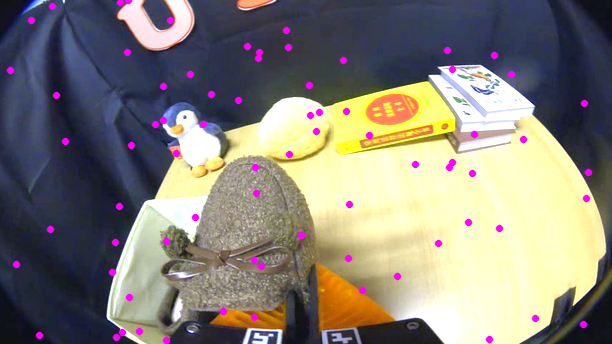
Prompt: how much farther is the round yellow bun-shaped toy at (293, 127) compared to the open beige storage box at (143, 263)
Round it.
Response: 19 centimeters

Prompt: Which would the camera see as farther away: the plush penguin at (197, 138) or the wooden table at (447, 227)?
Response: the plush penguin

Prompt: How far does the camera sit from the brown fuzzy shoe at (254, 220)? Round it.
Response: 13 centimeters

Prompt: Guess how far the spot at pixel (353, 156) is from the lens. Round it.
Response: 50 centimeters

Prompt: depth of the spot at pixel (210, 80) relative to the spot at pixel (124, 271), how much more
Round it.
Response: 44 centimeters

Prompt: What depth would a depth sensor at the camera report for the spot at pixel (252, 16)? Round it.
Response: 49 centimeters

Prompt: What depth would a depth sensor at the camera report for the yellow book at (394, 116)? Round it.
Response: 47 centimeters

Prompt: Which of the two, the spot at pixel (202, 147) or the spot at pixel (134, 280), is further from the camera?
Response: the spot at pixel (202, 147)

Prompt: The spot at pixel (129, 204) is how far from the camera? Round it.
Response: 78 centimeters

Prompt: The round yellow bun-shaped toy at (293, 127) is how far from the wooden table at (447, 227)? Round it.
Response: 37 centimeters

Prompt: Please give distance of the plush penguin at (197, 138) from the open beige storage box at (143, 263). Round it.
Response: 38 centimeters

